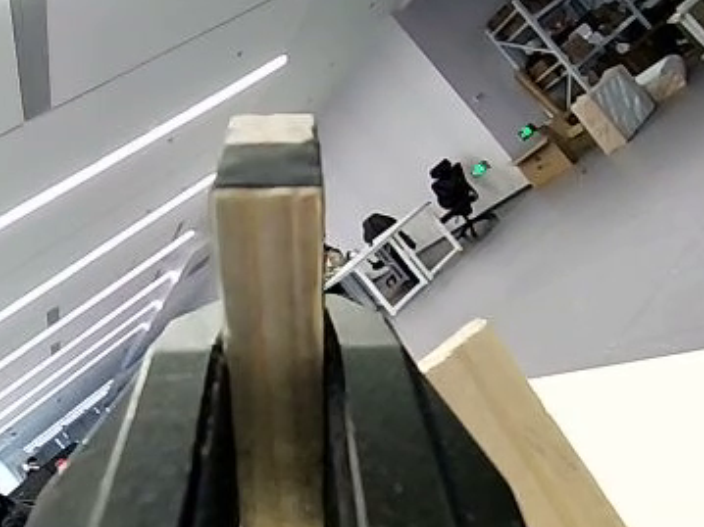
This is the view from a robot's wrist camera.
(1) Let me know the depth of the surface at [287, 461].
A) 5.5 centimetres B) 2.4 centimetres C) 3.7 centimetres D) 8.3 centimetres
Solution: D)
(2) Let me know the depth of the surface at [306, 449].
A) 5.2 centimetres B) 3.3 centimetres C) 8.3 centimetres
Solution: C)
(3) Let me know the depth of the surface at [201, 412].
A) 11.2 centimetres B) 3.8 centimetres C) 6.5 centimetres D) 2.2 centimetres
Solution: C)
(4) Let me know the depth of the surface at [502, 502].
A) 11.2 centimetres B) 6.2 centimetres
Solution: B)
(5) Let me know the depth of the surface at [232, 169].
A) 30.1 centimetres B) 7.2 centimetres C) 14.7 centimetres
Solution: B)
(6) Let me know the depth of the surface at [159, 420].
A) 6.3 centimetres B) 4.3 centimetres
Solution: A)
